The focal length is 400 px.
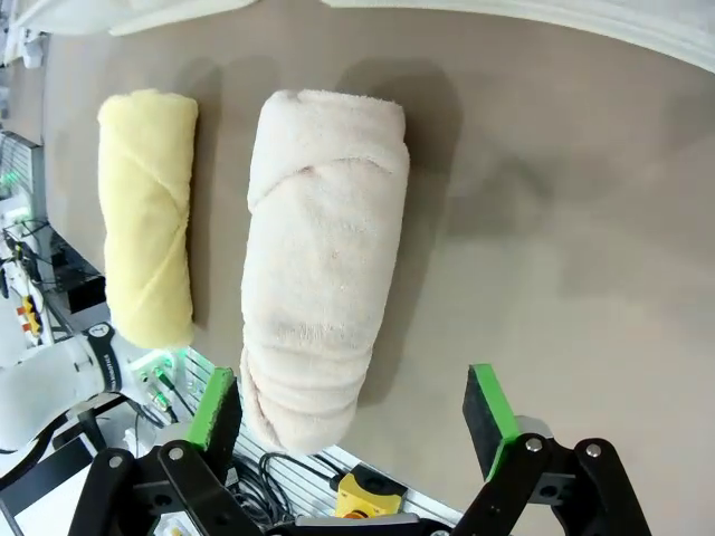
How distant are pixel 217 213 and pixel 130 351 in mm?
467

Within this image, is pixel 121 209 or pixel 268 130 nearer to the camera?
pixel 268 130

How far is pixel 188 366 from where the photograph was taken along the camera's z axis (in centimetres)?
66.4

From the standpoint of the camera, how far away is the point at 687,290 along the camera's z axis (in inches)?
5.87

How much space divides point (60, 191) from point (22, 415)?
0.359 meters

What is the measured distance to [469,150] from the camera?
193 mm

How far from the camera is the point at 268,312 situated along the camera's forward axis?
7.81 inches

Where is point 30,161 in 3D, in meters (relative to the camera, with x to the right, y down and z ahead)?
(-1.309, -0.458, 1.192)

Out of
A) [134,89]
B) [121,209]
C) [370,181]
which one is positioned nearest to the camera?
[370,181]

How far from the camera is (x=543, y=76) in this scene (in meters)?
0.163

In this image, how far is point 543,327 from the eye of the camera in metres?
0.196

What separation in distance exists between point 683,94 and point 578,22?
59 mm

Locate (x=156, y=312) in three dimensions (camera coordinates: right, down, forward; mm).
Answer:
(-169, 30, 311)

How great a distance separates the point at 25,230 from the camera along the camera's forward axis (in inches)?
49.44

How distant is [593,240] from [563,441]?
0.118m

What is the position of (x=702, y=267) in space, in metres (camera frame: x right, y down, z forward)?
(0.163, -0.004, 0.142)

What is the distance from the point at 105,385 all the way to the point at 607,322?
0.719m

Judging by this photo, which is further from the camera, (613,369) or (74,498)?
(74,498)

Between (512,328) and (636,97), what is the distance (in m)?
0.135

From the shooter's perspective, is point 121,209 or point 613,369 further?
point 121,209

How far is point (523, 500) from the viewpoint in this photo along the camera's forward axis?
0.075m

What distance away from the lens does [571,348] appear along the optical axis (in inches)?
7.47

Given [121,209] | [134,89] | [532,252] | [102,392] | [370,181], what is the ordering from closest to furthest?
[370,181] < [532,252] < [121,209] < [134,89] < [102,392]
